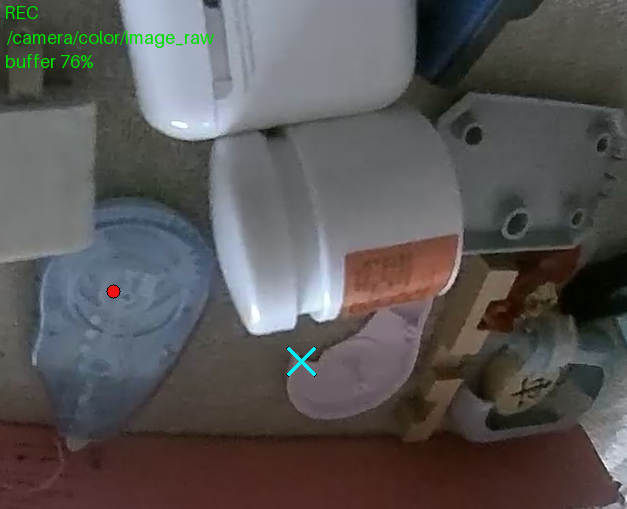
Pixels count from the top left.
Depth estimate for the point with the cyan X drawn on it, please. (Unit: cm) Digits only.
17.0
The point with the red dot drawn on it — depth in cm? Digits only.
12.7
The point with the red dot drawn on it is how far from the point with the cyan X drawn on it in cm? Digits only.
6.4
